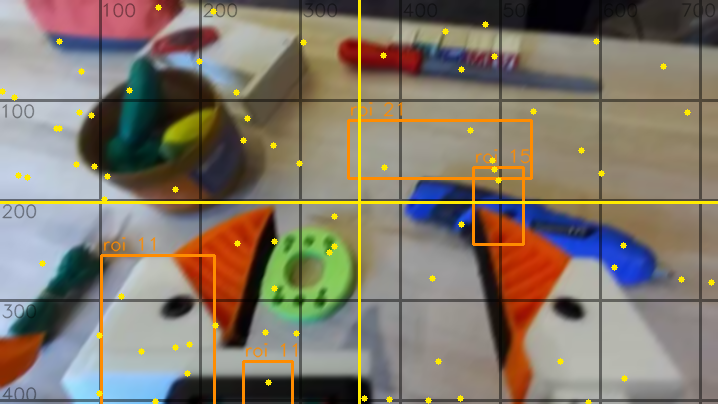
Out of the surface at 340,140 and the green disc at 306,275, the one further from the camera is the surface at 340,140.
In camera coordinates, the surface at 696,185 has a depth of 38.4 centimetres.
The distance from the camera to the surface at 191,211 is 43.4 centimetres.
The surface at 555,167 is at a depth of 41.4 centimetres.
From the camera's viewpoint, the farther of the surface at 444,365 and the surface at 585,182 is the surface at 585,182.
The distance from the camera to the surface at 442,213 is 37.5 centimetres.
